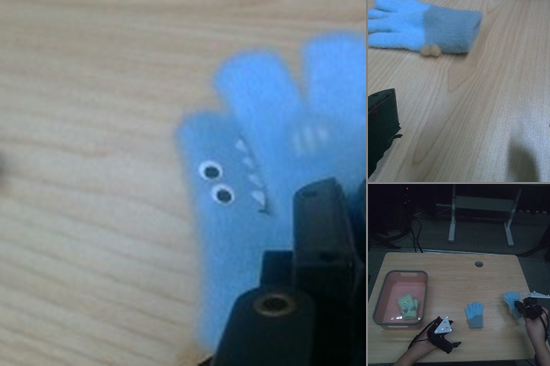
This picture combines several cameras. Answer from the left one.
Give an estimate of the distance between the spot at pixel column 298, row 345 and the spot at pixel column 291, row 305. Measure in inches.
0.4 in
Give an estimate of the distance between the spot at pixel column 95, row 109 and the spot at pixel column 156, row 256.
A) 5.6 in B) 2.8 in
B) 2.8 in
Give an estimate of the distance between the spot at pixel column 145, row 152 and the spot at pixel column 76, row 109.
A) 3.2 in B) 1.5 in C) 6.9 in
B) 1.5 in
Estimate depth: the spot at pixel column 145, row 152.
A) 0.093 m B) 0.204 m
B) 0.204 m
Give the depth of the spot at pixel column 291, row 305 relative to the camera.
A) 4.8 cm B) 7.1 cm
B) 7.1 cm
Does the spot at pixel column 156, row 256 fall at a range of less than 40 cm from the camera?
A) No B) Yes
B) Yes
